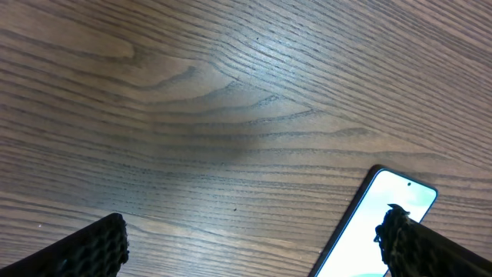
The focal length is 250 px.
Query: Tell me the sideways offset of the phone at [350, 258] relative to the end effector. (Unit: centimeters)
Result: right: 10.1
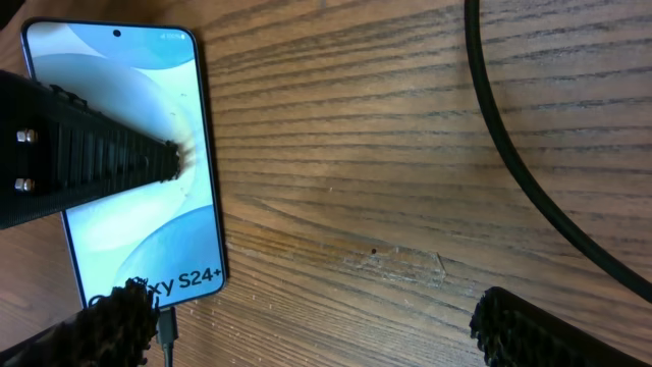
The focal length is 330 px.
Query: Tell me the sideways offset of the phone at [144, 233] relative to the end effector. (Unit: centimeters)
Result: left: 10.1
